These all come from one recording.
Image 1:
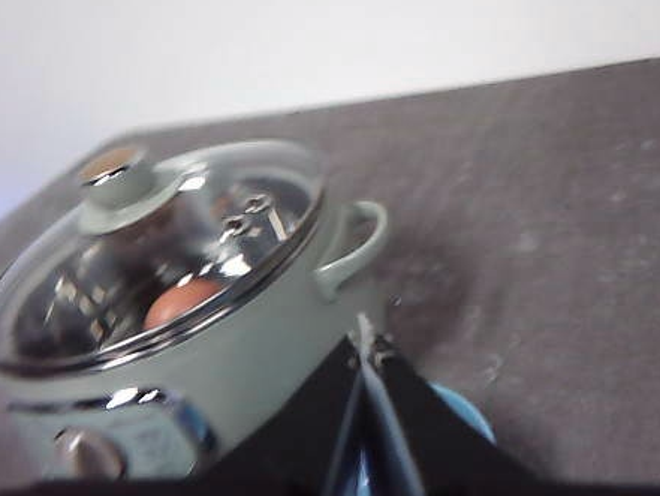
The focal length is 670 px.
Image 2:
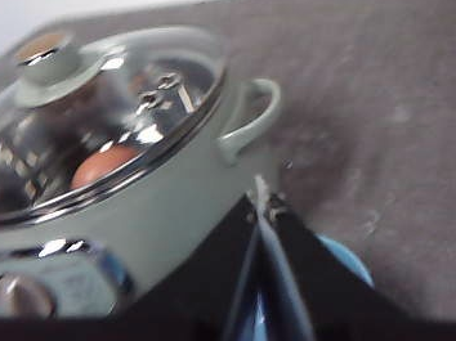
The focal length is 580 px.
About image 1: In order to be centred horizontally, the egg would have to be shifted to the right.
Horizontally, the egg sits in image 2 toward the left.
